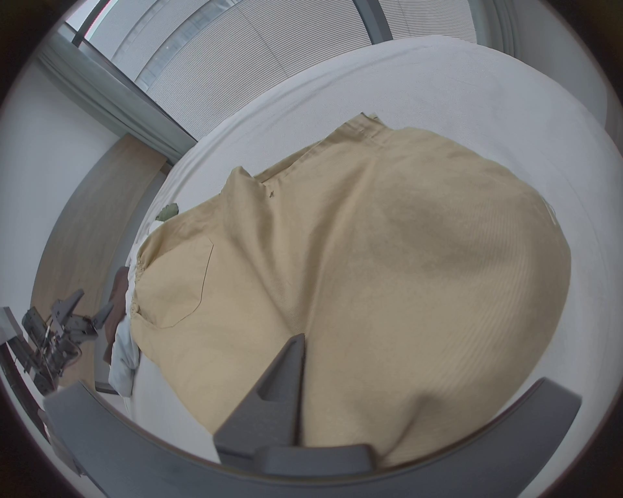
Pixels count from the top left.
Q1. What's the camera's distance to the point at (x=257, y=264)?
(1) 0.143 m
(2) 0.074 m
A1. 1

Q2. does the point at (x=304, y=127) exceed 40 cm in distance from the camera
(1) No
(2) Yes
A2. 1

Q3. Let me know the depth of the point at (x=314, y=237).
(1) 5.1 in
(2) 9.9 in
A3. 1

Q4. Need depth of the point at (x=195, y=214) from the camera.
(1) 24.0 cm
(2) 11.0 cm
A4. 1

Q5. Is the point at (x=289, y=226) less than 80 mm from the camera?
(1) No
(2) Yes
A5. 1

